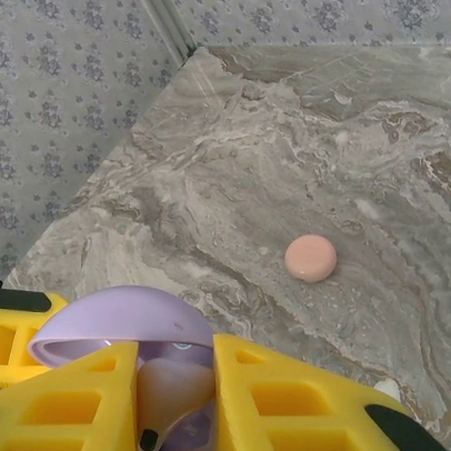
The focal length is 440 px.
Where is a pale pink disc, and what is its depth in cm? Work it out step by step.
Position in the image: (311, 258)
Opposite edges: (284, 258), (337, 258)
Span in pixels = 337 - 284 = 53 px
True span ≈ 4.9 cm
Distance from the camera = focal length × true span / span in pixels = 440 × 4.9 / 53 = 40.7 cm
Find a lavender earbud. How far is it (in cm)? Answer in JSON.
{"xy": [171, 386], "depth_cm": 8.8}
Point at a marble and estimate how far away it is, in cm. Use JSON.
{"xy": [392, 153], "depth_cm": 47.2}
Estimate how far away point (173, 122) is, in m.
0.710
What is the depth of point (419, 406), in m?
0.322
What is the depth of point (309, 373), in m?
0.073
